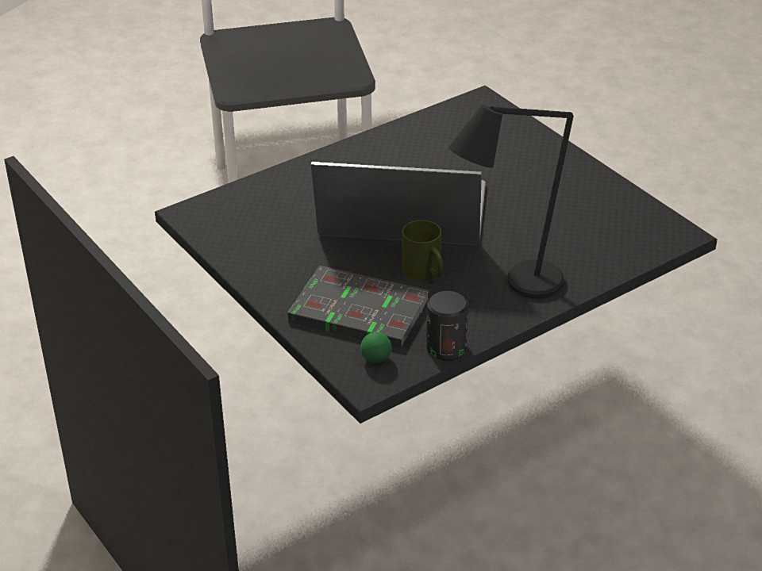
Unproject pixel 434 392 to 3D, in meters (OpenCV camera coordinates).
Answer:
(0.134, 0.269, 3.667)

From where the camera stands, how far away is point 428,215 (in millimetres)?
2904

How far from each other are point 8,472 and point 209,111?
1.65 meters

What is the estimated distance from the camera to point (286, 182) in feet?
10.31

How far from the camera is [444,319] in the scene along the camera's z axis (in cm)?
262.1

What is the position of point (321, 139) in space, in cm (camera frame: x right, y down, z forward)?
(-18.8, -45.7, 459.3)

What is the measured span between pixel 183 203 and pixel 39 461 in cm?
81.9

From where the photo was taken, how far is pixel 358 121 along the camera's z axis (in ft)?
15.34

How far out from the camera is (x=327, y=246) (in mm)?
2964

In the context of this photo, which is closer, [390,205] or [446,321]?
[446,321]

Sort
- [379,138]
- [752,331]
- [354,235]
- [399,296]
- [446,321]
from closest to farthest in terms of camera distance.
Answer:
[446,321], [399,296], [354,235], [379,138], [752,331]

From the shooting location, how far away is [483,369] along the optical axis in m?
3.74

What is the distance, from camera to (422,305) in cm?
280.0

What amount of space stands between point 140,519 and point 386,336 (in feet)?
2.23

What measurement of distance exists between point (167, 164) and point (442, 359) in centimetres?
202.8

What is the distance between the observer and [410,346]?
2718mm

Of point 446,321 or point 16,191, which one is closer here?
point 446,321

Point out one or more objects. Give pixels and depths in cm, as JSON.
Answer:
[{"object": "mug", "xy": [421, 251], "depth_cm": 282.6}, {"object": "can", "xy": [447, 325], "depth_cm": 263.0}]
